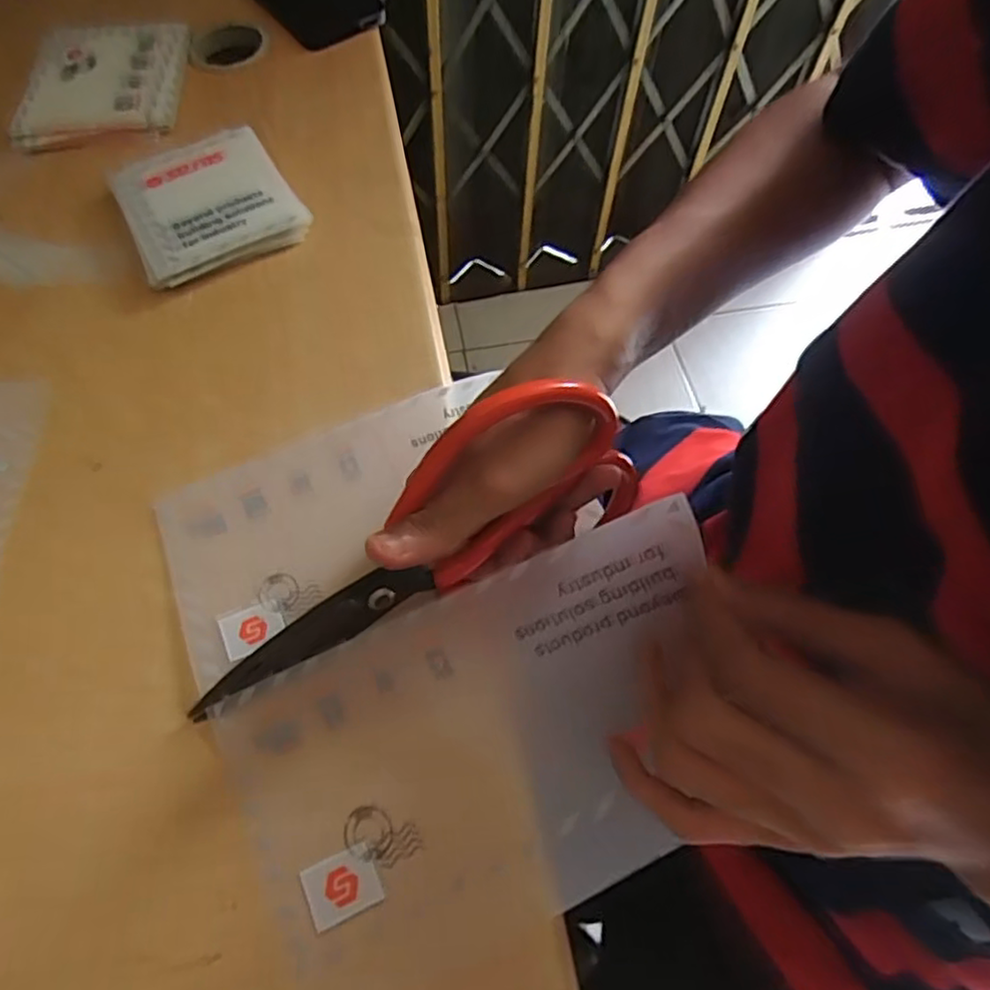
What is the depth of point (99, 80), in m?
0.499
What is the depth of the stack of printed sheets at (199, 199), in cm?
43.9
